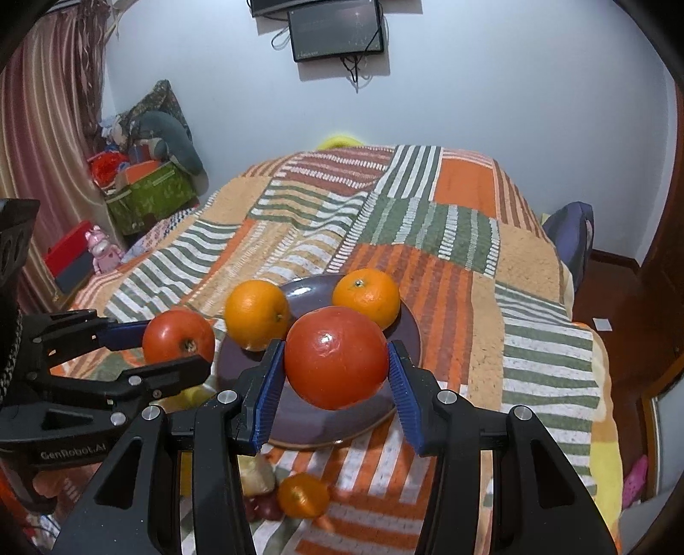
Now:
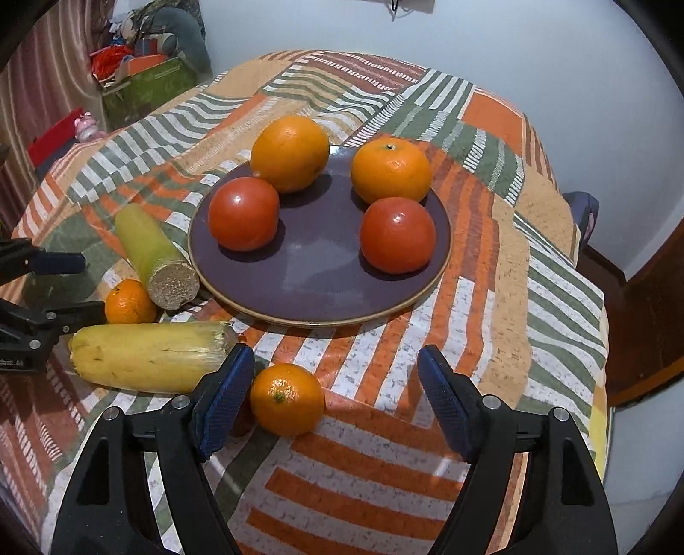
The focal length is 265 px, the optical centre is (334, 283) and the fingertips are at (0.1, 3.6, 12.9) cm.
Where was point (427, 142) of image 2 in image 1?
[401, 245]
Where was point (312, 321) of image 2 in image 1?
[314, 443]
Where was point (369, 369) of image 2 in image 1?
[362, 469]
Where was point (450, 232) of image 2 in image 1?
[420, 342]
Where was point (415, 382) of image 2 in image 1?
[399, 472]
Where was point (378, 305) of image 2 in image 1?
[361, 423]
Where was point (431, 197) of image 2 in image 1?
[403, 311]
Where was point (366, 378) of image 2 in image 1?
[360, 475]
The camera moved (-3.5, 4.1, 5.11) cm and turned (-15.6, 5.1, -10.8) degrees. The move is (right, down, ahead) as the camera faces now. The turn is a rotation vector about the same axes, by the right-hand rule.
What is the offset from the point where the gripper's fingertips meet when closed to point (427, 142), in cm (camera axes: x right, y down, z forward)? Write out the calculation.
Match in image 1: (401, 245)
Lens distortion: too large to triangulate
Depth by eye ≈ 26.5 cm
Right of the camera ≈ 10.9 cm
Down from the camera ≈ -16.5 cm
From the fingertips = (right, down, depth) - fingertips = (10.9, -16.5, 26.5) - (0.1, 3.6, 12.9) = (10.8, -20.1, 13.6) cm
Would closing now pinch that exact spot? no
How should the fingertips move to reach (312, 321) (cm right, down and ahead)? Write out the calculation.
Match in image 1: (314, 443)
Lens distortion: too large to triangulate
Depth by eye ≈ 13.1 cm
Right of the camera = (x - centre x) * depth / focal length = (312 - 334) * 13.1 / 265 = -1.1 cm
Down from the camera = (y - centre y) * depth / focal length = (321 - 283) * 13.1 / 265 = 1.9 cm
From the fingertips = (right, down, depth) - fingertips = (-1.1, 1.9, 13.1) - (0.1, 3.6, 12.9) = (-1.2, -1.7, 0.2) cm
Would closing now pinch that exact spot? maybe
